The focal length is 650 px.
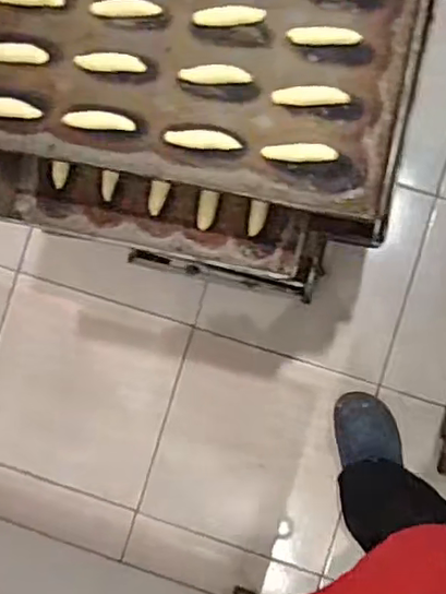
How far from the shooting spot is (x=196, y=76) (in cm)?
70.6

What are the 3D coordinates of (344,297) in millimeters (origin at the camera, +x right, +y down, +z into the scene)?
(250, 1, 1334)

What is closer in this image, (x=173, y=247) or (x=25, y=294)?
(x=173, y=247)

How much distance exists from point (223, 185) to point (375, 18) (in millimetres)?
242

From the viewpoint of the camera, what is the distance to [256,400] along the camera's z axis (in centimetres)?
136.4

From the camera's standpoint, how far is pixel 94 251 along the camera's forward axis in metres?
1.415

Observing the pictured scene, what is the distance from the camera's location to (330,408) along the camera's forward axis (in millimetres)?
1319

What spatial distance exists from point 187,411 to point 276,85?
855mm

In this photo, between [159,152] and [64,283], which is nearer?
[159,152]

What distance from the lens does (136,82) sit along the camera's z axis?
728mm

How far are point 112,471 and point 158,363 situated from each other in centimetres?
25.5

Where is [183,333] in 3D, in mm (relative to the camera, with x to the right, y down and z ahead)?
(-81, 76, 1391)

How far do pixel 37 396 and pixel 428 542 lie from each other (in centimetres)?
92.5

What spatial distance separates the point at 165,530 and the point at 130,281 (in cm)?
52.7

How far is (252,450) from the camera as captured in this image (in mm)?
1368

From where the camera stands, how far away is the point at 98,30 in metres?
0.737

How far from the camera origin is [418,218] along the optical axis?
129.6 centimetres

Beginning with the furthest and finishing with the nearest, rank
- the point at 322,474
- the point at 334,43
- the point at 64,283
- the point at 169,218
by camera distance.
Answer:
the point at 64,283 > the point at 322,474 > the point at 169,218 > the point at 334,43

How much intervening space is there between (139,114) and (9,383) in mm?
935

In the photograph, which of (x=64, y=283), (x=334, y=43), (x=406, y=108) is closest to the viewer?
(x=406, y=108)

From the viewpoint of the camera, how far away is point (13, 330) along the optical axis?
147.9 centimetres

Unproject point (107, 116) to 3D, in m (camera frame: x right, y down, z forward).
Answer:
(-0.125, -0.197, 0.719)

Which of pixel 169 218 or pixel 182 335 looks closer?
pixel 169 218
